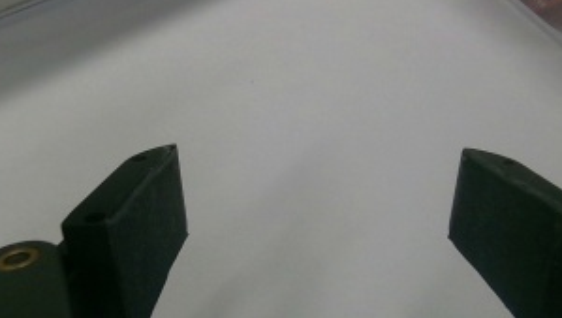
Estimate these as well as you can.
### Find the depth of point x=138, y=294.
3.1 inches, roughly.

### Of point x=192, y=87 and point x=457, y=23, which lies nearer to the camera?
Point x=192, y=87 is nearer the lens.

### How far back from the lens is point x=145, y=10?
About 8.8 inches from the camera.

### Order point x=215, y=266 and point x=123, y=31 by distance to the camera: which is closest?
Should be point x=215, y=266.

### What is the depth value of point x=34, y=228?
Roughly 6.1 inches from the viewpoint.

